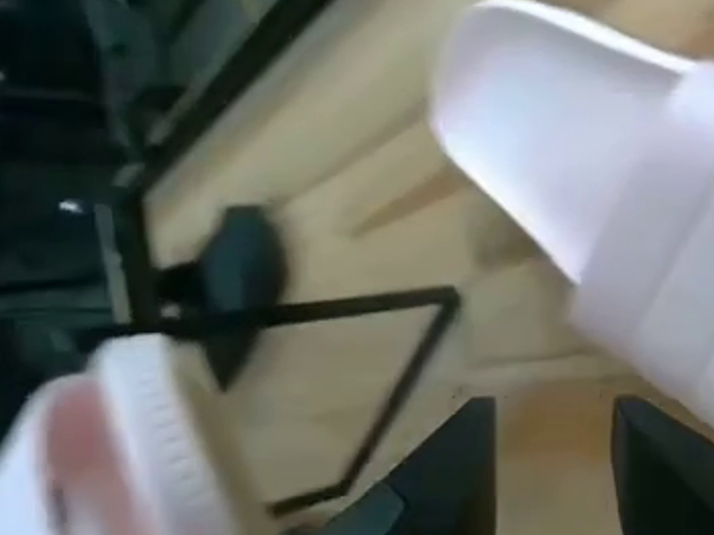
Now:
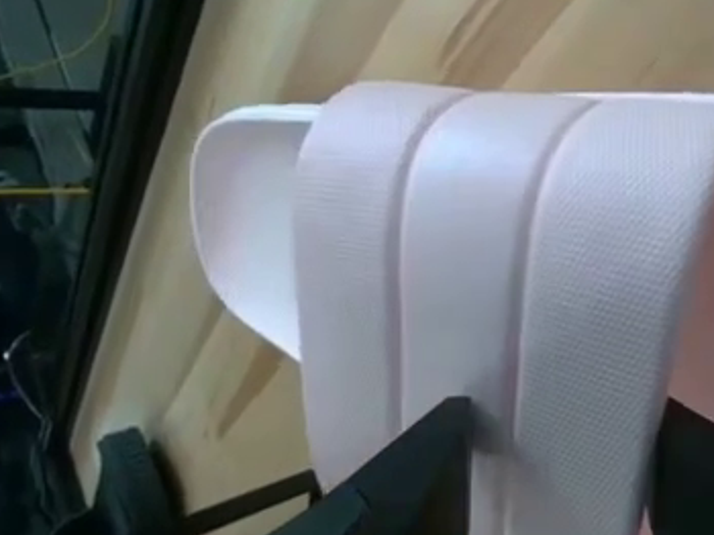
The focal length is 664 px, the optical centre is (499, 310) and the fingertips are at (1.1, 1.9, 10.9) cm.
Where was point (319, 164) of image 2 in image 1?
[678, 123]
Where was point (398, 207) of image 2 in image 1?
out of view
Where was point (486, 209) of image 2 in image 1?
out of view
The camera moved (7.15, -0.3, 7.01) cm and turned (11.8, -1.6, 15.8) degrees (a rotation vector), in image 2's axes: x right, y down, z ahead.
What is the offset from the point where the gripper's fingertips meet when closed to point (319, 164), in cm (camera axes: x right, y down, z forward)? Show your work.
In image 1: (678, 123)
Lens distortion: small
With the camera's turn undone = (678, 123) rotated by (-11.8, 1.6, -15.8) degrees = (652, 220)
Parallax in x = 652 - 319 = 333 px
Pixels from centre = 652 - 499 = 153 px
Depth = (focal length · move right - pixels from centre · move ahead) / parallax = (664 · 7.15 - 153 · 7.01) / 333 = (4747.6 - 1072.53) / 333 = 3675.07 / 333 = 11.0 cm
Right of the camera = (x - centre x) · depth / focal length = (319 - 499) · 11.0 / 664 = -3.0 cm
Down from the camera = (y - centre y) · depth / focal length = (164 - 310) · 11.0 / 664 = -2.4 cm
From the fingertips = (right, down, depth) - fingertips = (-3.0, -2.4, 11.0) - (1.1, 1.9, 10.9) = (-4.1, -4.3, 0.1) cm
Would the fingertips close on that exact spot? no
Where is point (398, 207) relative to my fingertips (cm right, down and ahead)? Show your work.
In image 1: out of view, so can't triangulate
Depth ≈ 10.6 cm
Right of the camera = (x - centre x) · depth / focal length = (398 - 499) · 10.6 / 664 = -1.6 cm
Down from the camera = (y - centre y) · depth / focal length = (207 - 310) · 10.6 / 664 = -1.6 cm
From the fingertips = (right, down, depth) - fingertips = (-1.6, -1.6, 10.6) - (1.1, 1.9, 10.9) = (-2.7, -3.5, -0.3) cm
Would the fingertips close on that exact spot? no
